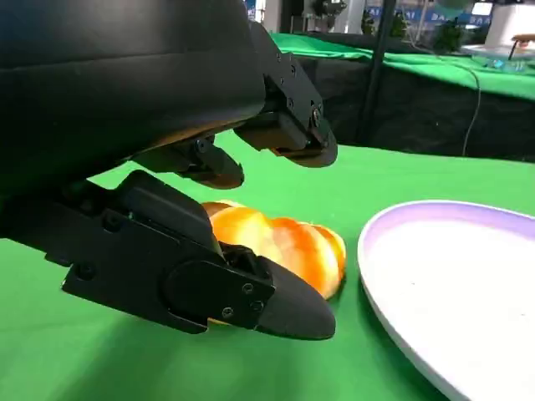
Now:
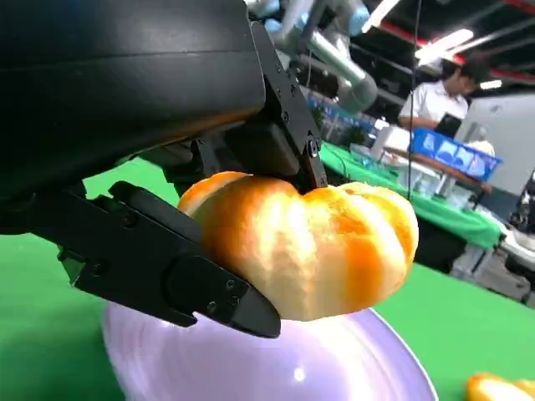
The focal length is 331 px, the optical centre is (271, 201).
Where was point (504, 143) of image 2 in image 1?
out of view
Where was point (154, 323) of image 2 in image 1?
[401, 309]
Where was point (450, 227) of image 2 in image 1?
out of view
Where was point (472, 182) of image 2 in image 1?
out of view
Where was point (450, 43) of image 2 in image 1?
out of view
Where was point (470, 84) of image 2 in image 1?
out of view
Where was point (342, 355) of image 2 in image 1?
out of view
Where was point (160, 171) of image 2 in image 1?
hidden
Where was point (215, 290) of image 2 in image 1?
on the gripper
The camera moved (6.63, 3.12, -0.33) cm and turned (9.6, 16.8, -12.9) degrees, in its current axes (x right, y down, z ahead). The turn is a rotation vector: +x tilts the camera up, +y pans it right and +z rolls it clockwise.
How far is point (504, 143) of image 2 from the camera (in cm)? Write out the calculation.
Same point in image 1: out of view, so can't triangulate
Estimated depth ≈ 122.6 cm
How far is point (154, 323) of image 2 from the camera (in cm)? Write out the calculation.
Same point in image 1: (401, 309)
Lens distortion: small
With the camera's turn undone = (401, 309) rotated by (-9.6, -16.8, 12.9) degrees = (271, 382)
Parallax in x = 271 - 154 = 117 px
Pixels from centre = 271 - 271 = 0 px
Depth = (focal length × move right - pixels from centre × move ahead) / parallax = (331 × 6.63 - 0 × (-0.33)) / 117 = (2194.53 - 0) / 117 = 2194.53 / 117 = 18.8 cm
